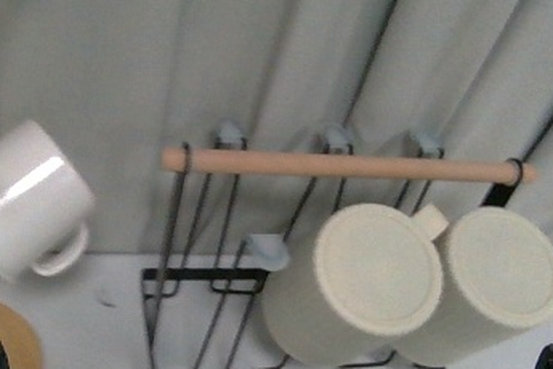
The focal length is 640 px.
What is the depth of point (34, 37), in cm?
34.2
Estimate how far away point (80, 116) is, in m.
0.389
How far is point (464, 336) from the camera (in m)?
0.368
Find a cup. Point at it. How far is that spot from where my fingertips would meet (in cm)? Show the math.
Where the fingertips would meet: pixel (258, 350), depth ~ 10.2 cm
Cup: pixel (359, 284), depth ~ 33.0 cm
Forward = object depth - fingertip depth = 33.0 - 10.2 = 22.8 cm
Right of the fingertips ~ 7.2 cm
Down from the fingertips ~ 1.4 cm
Total distance = sqrt(forward**2 + right**2 + down**2) = sqrt(22.8**2 + 7.2**2 + 1.4**2) = 24.0 cm
